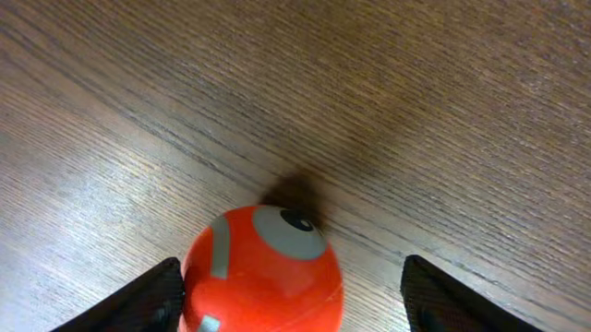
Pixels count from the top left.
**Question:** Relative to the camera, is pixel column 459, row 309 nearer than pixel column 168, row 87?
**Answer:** Yes

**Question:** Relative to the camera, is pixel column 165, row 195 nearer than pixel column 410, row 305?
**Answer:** No

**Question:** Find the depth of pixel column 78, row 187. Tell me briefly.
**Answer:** 153 millimetres from the camera.

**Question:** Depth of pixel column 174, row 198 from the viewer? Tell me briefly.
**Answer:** About 144 millimetres.

